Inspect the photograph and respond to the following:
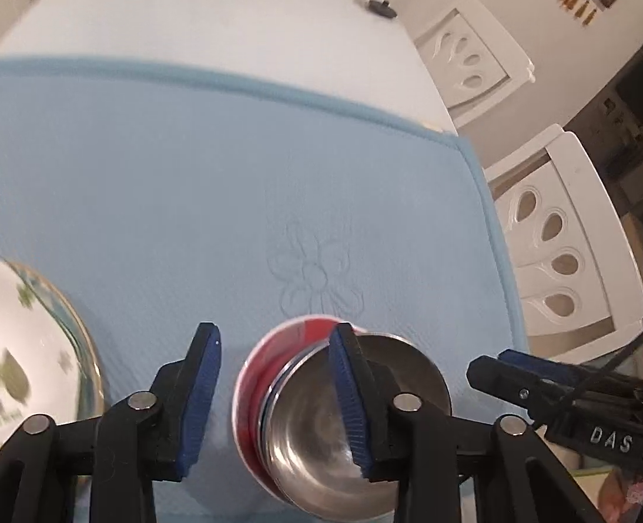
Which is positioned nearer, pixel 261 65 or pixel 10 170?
pixel 10 170

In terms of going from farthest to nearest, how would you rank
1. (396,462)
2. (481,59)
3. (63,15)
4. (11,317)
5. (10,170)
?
(481,59)
(63,15)
(10,170)
(11,317)
(396,462)

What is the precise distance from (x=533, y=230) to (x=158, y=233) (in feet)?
1.78

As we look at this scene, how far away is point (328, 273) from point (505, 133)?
56.60 inches

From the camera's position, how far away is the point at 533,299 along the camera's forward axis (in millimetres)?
505

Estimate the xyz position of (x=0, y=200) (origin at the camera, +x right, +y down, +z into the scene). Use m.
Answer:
(-0.285, -0.051, 0.226)

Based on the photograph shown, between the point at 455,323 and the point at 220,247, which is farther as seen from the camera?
the point at 455,323

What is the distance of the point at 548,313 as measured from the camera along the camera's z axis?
1.594ft

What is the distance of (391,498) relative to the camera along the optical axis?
0.617 feet

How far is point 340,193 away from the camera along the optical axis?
38.7cm

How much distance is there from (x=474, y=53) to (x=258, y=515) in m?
0.89

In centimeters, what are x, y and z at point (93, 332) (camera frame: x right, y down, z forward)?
(-17.1, 5.7, 23.2)

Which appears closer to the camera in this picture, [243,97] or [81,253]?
[81,253]

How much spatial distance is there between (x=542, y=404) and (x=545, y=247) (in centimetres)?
45.2

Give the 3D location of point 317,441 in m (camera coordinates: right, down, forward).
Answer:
(0.001, 0.105, 0.194)

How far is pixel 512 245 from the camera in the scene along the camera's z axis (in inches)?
21.50

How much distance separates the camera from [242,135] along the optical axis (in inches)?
14.43

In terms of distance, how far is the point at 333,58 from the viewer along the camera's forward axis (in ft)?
1.72

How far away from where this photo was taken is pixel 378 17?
2.301 ft

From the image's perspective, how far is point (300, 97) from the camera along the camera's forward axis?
427mm

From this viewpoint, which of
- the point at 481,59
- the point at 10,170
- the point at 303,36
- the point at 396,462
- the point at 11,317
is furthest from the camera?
the point at 481,59

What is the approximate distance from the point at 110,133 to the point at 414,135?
398 millimetres

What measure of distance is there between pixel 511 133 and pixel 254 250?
1.51 m
